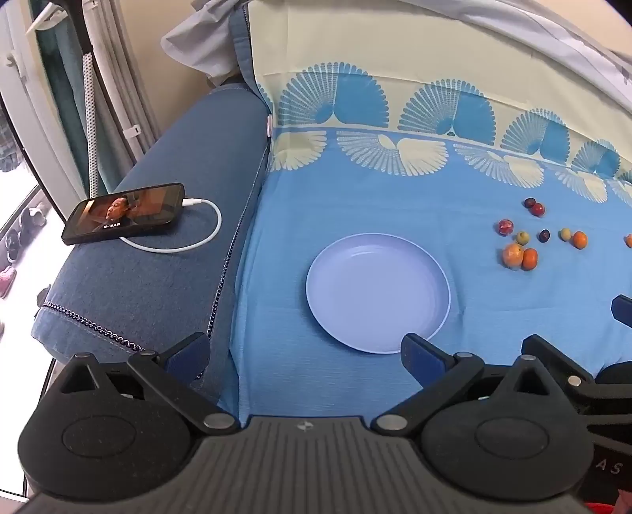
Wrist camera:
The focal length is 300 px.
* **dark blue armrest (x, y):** x=158, y=277
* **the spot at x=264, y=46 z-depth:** 552 mm.
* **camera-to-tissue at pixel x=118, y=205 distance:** Tissue not visible.
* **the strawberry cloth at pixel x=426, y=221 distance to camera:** Not in this picture.
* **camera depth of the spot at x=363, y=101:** 620 mm.
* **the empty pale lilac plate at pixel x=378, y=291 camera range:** 412 mm.
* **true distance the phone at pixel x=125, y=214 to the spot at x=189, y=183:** 107 mm.
